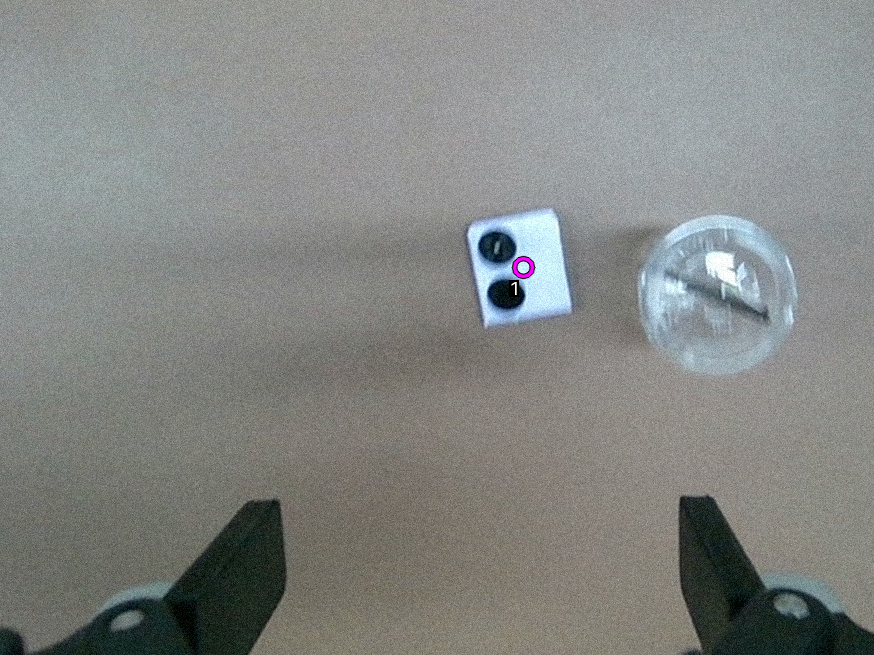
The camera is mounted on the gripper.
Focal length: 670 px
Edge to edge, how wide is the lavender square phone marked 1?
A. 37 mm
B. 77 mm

B. 77 mm

